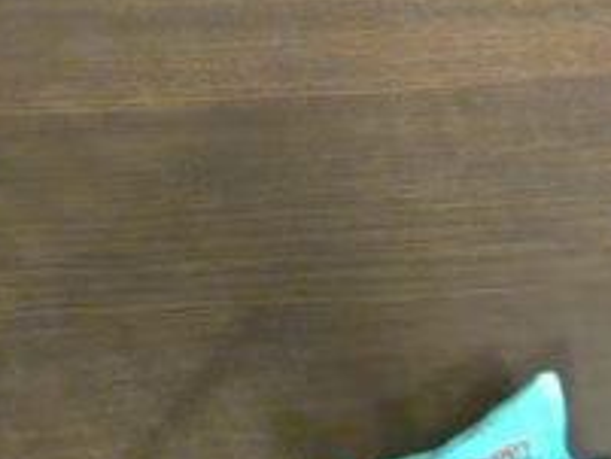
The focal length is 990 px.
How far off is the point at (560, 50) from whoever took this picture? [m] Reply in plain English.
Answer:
The point at (560, 50) has a depth from the camera of 0.505 m.
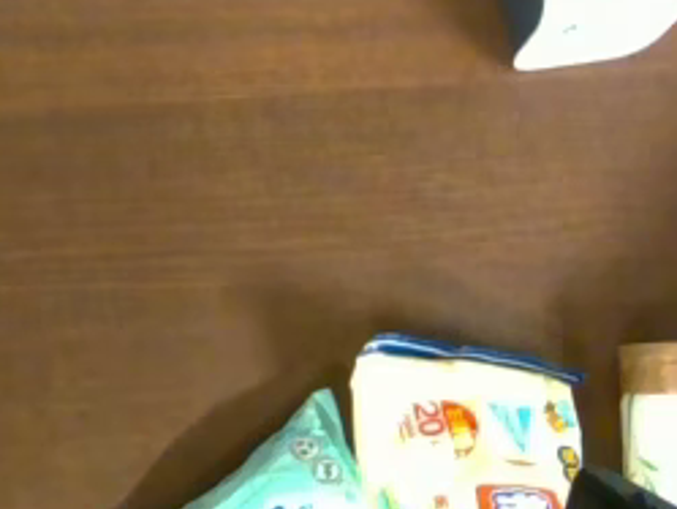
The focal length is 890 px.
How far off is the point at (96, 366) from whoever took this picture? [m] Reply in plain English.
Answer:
The point at (96, 366) has a depth from the camera of 0.444 m.
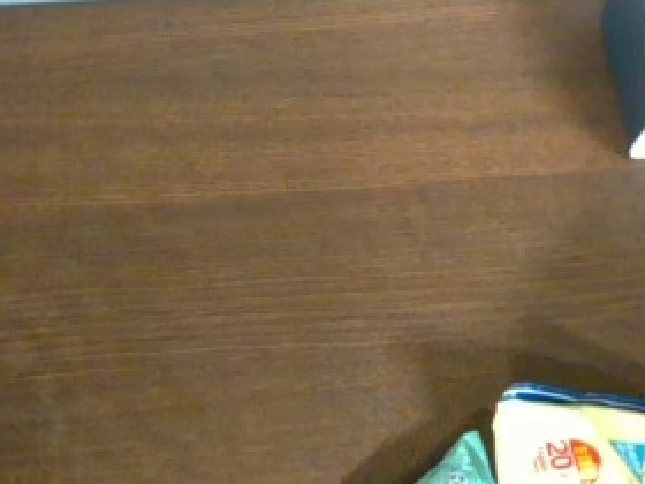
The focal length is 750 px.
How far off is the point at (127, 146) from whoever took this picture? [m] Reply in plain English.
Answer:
The point at (127, 146) has a depth from the camera of 0.493 m.
